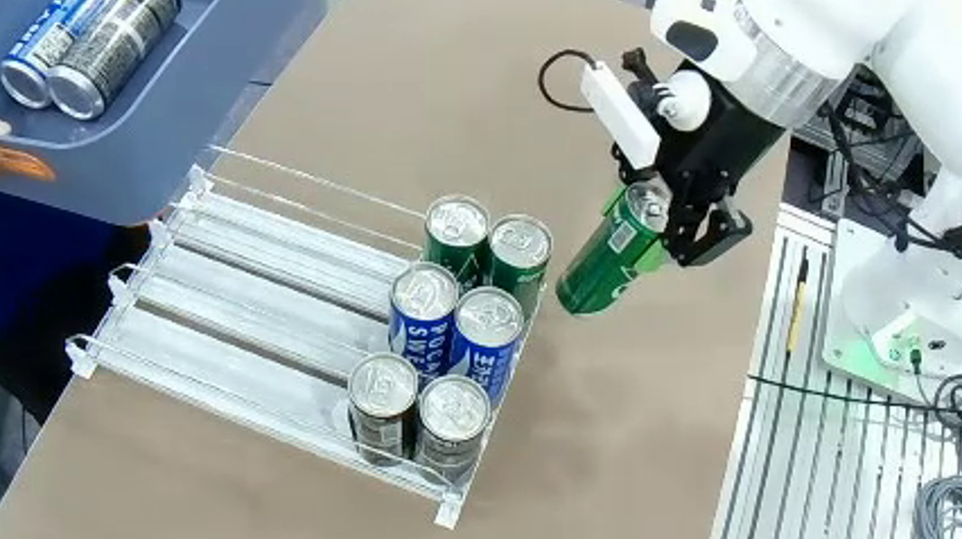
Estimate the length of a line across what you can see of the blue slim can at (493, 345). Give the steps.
Actual size ≈ 5.0 cm
Endpoints: (455, 334), (516, 353)
Apparent size = √((516 − 455)² + (353 − 334)²) = 64 px
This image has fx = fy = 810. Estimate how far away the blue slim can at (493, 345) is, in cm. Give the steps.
Depth = focal length × actual size ÷ apparent size = 810 × 5.0 ÷ 64 = 63.3 cm
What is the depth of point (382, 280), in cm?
76.6
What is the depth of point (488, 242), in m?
0.65
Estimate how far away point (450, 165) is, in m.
0.85
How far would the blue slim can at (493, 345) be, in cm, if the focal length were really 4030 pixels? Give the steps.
Depth = focal length × actual size ÷ apparent size = 4030 × 5.0 ÷ 64 = 314.8 cm
